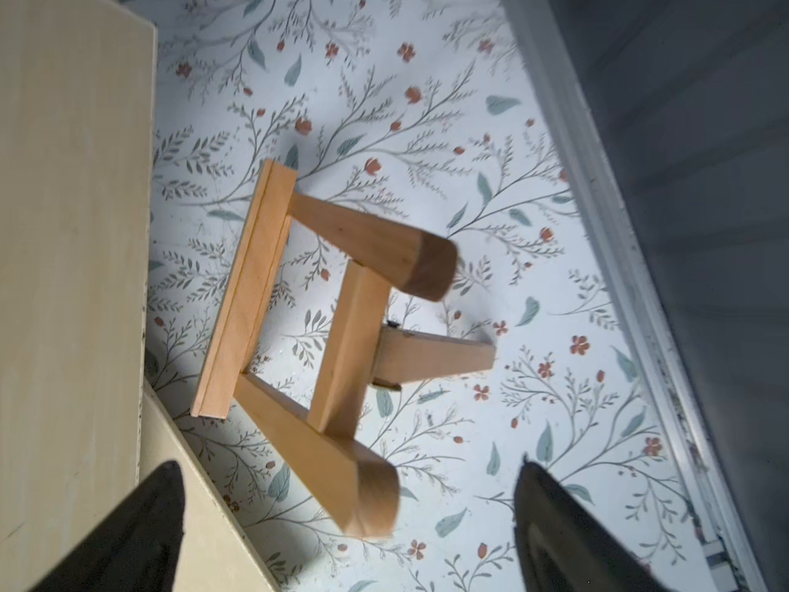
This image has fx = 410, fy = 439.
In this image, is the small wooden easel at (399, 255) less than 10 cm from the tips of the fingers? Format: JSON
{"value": true}

